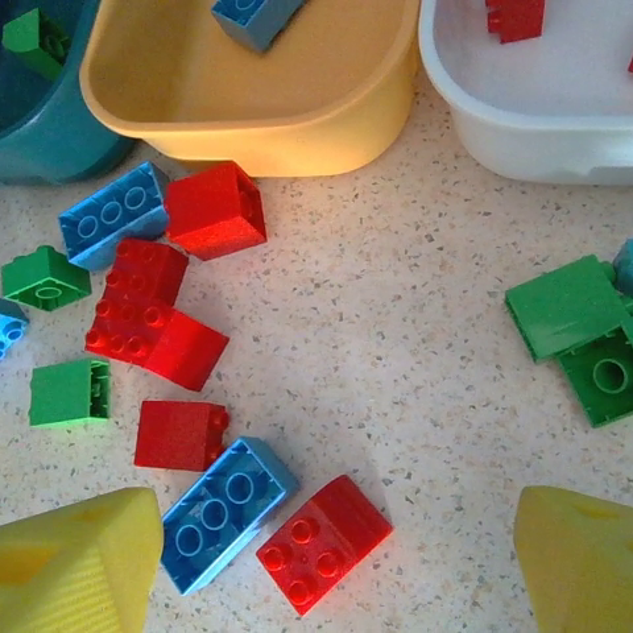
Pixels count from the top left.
the blue brick at (228, 504) width, estimated	3 centimeters
true length of the blue brick at (228, 504)	7 centimeters
the red lego at (334, 530) width, estimated	3 centimeters
range to the green brick at (41, 280)	27 centimeters
the blue brick at (228, 504) depth (from camera)	22 centimeters
range the green brick at (41, 280) to the red lego at (334, 530)	20 centimeters
the red lego at (334, 530) span	5 centimeters
the green brick at (41, 280) width estimate	4 centimeters
